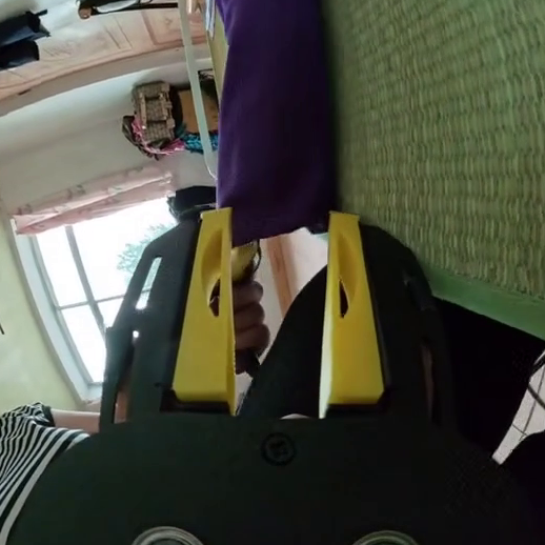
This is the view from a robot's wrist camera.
Tell me if the mat at pixel (529, 56) is nearer to the camera than 3.2 cm. (yes/no)
no

How far apart are the mat at pixel (529, 56) and the surface at (52, 178) in real space, point to point, in centimeters? A rough figure will do.
479

Looking at this photo, would you say the surface at (463, 64) is nearer to the camera than the surface at (536, 109)? (yes/no)
no

